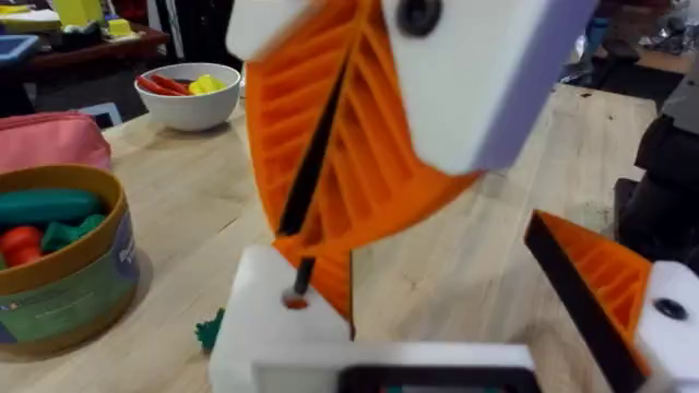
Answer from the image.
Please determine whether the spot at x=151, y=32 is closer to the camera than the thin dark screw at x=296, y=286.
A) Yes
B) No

B

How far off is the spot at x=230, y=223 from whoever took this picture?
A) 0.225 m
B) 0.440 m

B

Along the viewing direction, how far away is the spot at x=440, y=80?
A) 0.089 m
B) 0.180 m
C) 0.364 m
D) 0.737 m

A

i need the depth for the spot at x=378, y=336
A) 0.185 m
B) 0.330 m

B

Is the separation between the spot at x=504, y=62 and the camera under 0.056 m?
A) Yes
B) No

B

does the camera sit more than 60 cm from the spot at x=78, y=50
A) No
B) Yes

B

